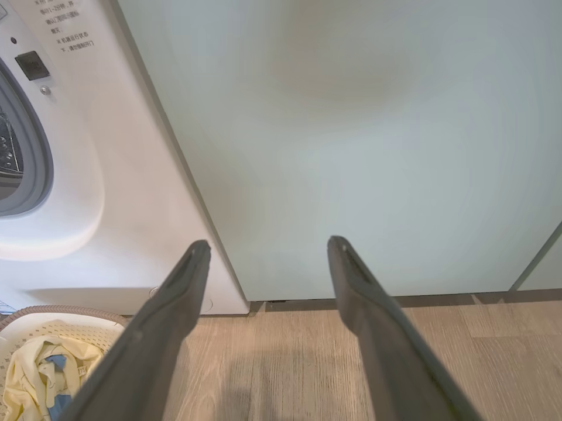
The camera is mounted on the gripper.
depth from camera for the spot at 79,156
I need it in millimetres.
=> ~303 millimeters.
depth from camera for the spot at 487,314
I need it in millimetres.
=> ~514 millimeters.
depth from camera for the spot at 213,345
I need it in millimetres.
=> ~527 millimeters.
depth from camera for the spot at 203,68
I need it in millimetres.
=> ~221 millimeters.
